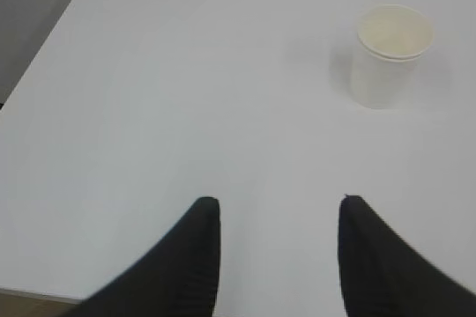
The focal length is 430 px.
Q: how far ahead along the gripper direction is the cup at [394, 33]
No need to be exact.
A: 0.35 m.
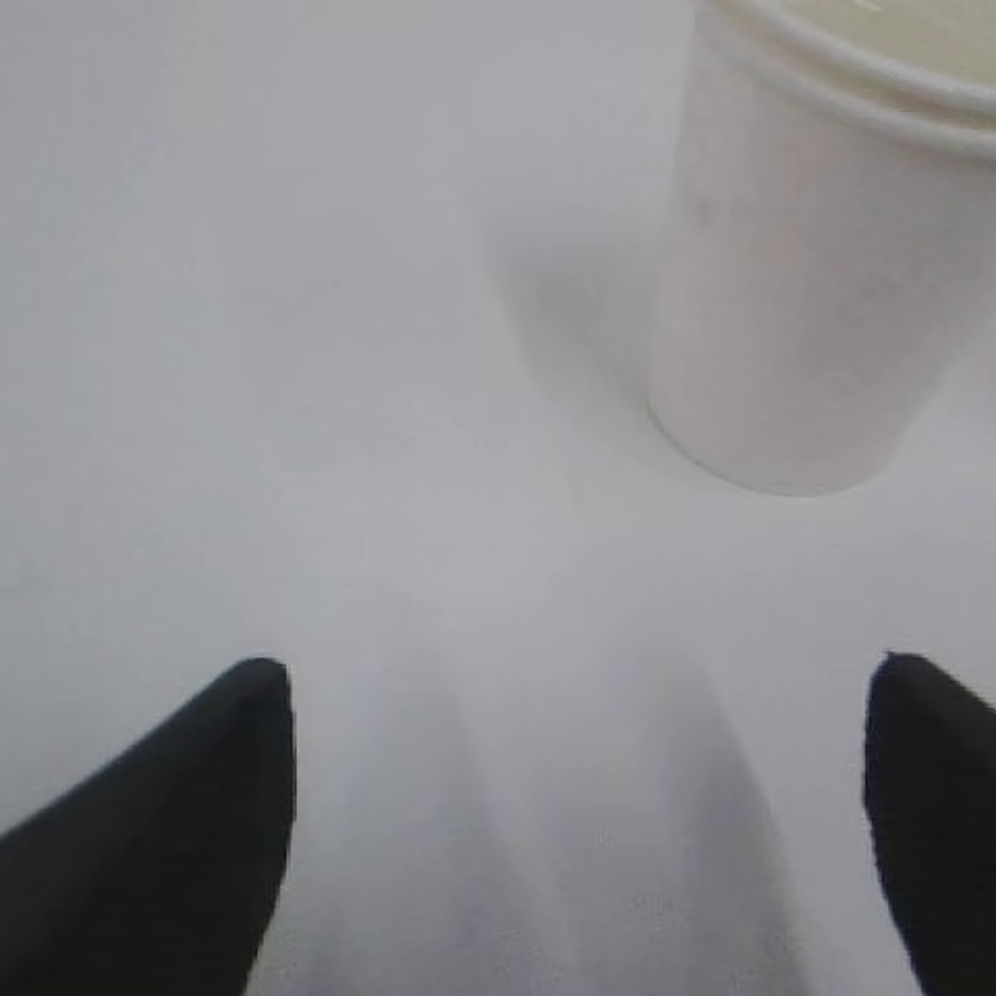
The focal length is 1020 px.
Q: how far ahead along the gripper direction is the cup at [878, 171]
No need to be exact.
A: 0.03 m.
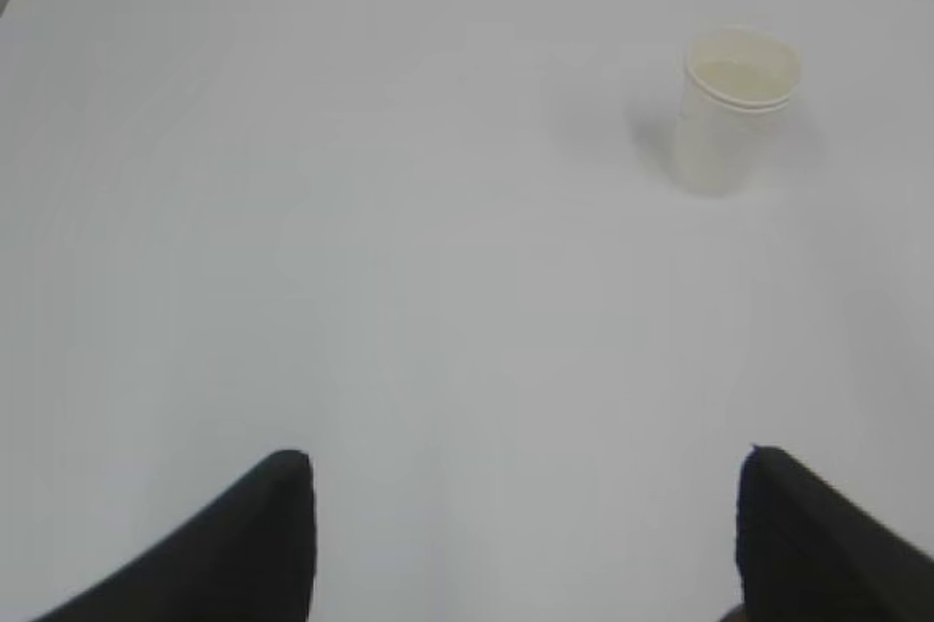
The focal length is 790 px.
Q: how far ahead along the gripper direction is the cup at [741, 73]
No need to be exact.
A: 0.40 m.
